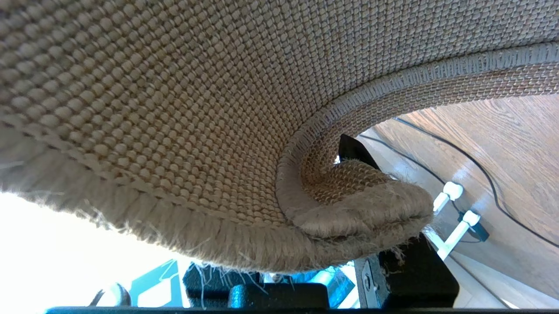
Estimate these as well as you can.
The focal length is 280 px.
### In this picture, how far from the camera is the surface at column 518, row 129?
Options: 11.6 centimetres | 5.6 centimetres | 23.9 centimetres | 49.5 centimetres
49.5 centimetres

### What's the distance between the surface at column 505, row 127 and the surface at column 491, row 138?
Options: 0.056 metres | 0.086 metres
0.056 metres

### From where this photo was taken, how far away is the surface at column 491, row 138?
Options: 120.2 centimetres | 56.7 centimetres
56.7 centimetres

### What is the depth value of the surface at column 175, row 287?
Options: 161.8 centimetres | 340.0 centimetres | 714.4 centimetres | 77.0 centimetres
77.0 centimetres

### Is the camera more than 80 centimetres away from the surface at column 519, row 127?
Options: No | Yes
No

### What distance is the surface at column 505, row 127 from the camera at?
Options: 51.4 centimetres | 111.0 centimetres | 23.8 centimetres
51.4 centimetres

